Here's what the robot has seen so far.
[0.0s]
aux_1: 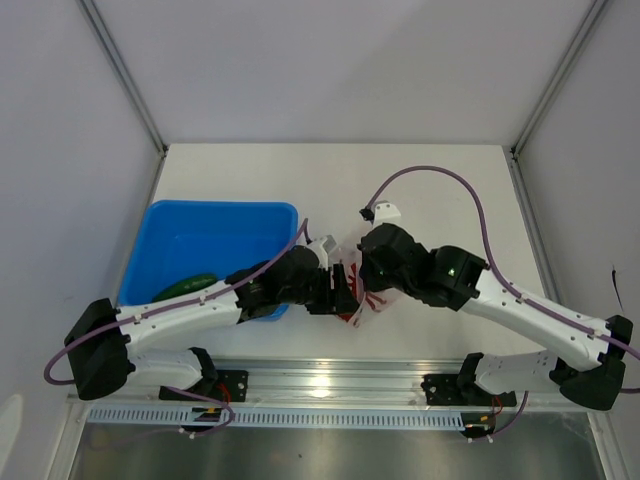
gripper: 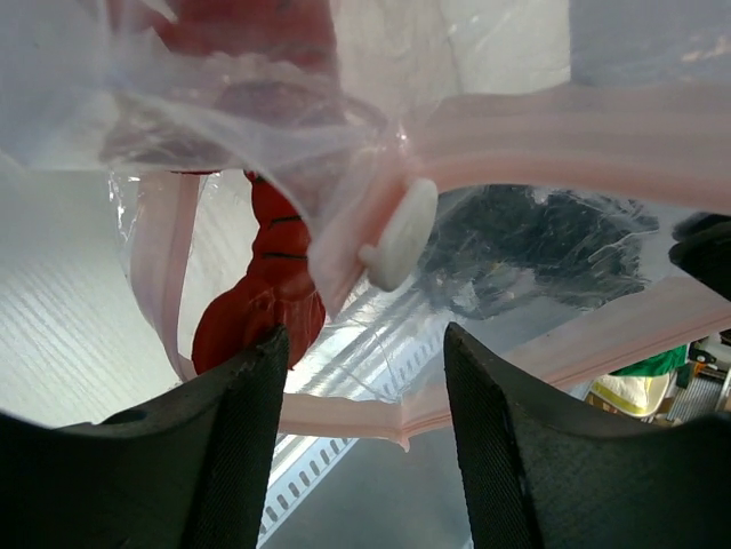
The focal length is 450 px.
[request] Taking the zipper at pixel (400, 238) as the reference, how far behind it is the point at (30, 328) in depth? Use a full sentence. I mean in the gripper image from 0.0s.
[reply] Compared with the zipper at pixel (400, 238), the point at (30, 328) is farther from the lens by 8.2 centimeters.
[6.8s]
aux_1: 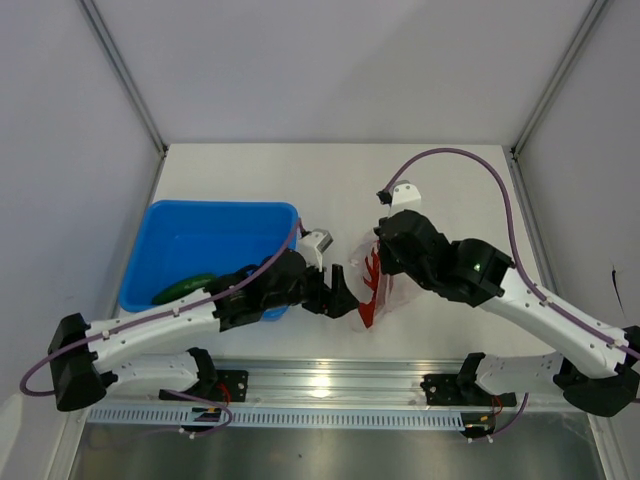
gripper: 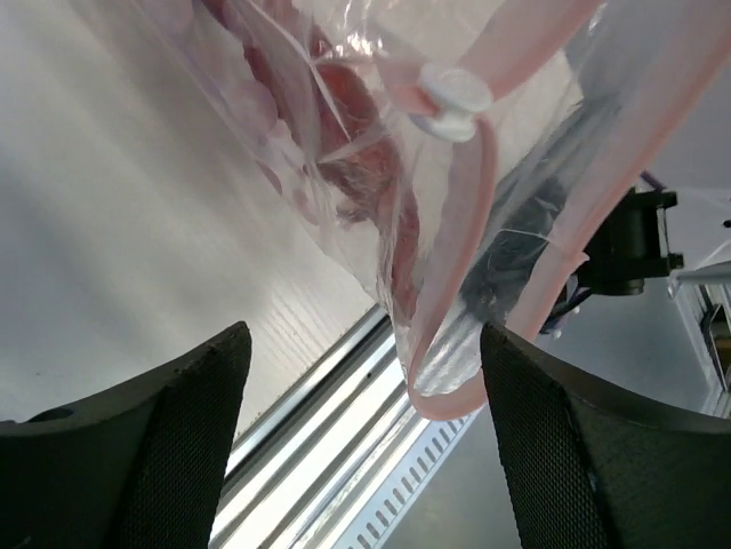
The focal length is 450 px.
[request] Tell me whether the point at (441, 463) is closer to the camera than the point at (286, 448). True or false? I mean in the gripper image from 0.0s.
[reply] false
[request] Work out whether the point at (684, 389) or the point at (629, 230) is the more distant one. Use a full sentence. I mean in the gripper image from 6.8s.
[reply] Of the point at (684, 389) and the point at (629, 230), the one farther from the camera is the point at (684, 389).
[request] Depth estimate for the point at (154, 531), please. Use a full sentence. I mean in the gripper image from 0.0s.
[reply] Relative to the camera, the point at (154, 531) sits at a depth of 6.3 centimeters.
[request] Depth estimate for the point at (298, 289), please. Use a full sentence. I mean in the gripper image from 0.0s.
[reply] From the lens, the point at (298, 289) is about 13.5 centimeters away.
